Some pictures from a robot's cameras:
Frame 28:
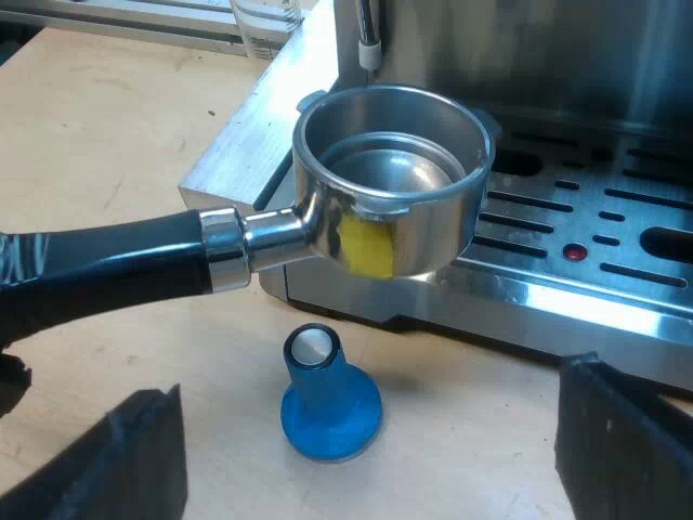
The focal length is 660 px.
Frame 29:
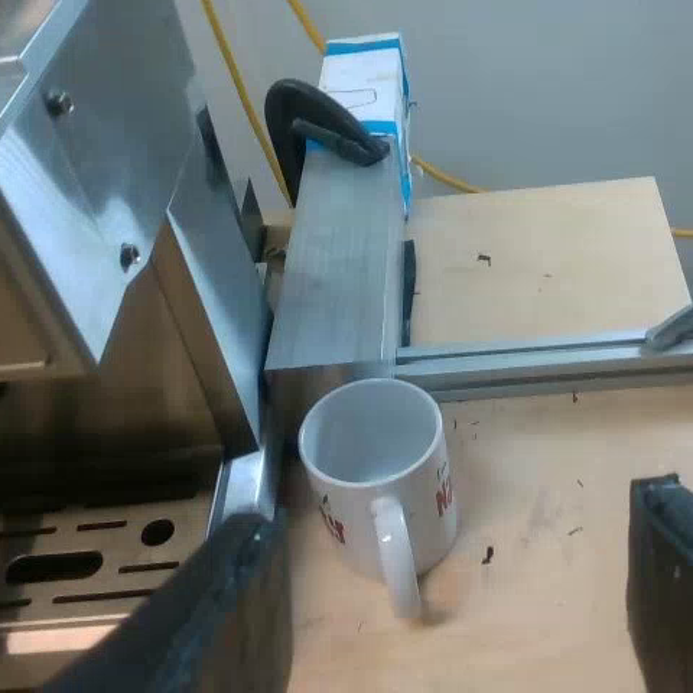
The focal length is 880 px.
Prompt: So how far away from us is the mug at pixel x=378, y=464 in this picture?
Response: 554 millimetres

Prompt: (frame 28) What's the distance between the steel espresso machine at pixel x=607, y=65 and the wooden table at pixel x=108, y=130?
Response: 353 millimetres

